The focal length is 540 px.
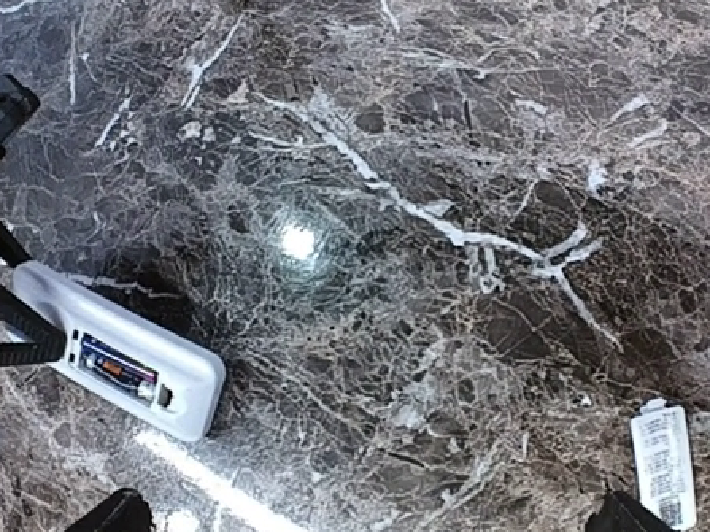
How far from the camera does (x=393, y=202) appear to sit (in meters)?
0.257

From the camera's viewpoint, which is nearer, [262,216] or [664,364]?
[664,364]

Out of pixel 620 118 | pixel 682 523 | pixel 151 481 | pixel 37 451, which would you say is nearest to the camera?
pixel 682 523

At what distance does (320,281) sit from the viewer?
0.260 metres

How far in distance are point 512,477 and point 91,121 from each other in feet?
1.107

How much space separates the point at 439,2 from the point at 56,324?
268 millimetres

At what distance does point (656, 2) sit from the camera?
235mm

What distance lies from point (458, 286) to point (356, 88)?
119 mm

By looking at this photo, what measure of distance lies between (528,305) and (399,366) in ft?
0.206

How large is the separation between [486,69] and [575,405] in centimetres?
16.7

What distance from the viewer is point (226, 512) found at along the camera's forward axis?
0.250 meters

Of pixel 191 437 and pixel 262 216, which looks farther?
pixel 262 216

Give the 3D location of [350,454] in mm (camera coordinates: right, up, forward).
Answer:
(-2, -86, 238)

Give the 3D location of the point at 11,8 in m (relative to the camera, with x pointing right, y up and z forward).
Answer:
(-0.344, 0.252, 0.426)

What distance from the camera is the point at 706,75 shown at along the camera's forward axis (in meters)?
0.221

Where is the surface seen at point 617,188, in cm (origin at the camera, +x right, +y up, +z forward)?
(11.9, 3.5, 22.5)

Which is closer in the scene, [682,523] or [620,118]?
[682,523]

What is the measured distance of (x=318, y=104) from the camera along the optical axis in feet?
0.926

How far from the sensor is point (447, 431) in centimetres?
22.7

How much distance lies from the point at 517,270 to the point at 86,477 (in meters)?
0.265

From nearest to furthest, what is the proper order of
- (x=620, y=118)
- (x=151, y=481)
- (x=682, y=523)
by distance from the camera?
(x=682, y=523) < (x=620, y=118) < (x=151, y=481)

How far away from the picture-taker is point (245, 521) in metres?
0.245

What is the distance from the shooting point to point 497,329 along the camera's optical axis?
23.0 centimetres
